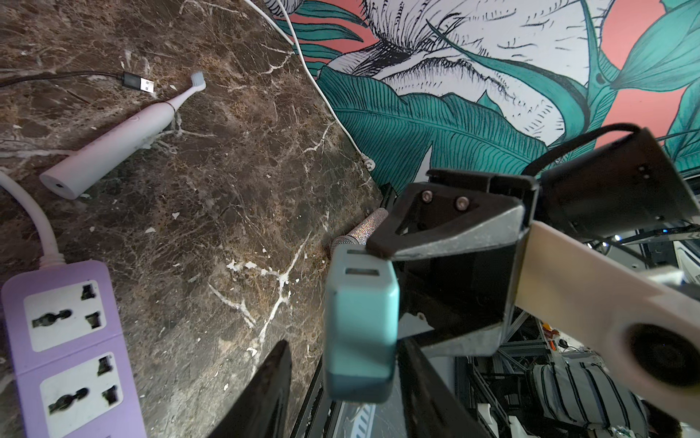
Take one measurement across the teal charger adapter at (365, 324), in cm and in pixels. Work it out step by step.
Real span: about 2.4 cm
Edge pixels: (323, 322), (397, 326)
Span in the image = sqrt((397 - 323)^2 + (326 - 322)^2) = 74 px
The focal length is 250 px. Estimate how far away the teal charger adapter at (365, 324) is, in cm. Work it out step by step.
Depth = focal length * real span / span in the image = 250 * 2.4 / 74 = 8.1 cm
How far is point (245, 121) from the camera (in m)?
0.391
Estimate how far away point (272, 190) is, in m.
0.385
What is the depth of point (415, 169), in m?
0.724
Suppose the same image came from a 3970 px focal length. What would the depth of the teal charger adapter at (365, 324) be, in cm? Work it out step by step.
Depth = focal length * real span / span in the image = 3970 * 2.4 / 74 = 128.8 cm
